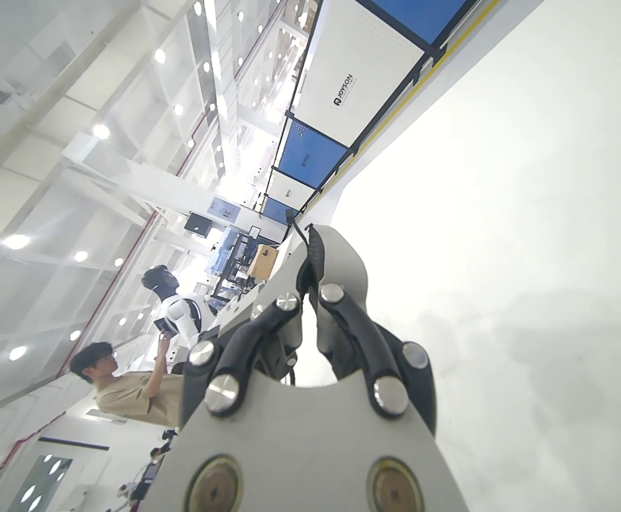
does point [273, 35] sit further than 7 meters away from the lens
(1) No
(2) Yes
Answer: (1) No
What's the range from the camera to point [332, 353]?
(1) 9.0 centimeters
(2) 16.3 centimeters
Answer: (1) 9.0 centimeters
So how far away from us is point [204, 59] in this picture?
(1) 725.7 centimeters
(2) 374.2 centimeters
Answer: (2) 374.2 centimeters
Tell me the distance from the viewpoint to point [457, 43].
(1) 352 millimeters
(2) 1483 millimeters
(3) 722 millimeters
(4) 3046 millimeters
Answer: (2) 1483 millimeters
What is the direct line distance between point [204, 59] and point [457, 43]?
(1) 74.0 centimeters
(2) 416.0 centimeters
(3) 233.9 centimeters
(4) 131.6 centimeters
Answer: (2) 416.0 centimeters
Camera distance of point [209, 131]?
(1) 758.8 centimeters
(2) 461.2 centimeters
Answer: (2) 461.2 centimeters
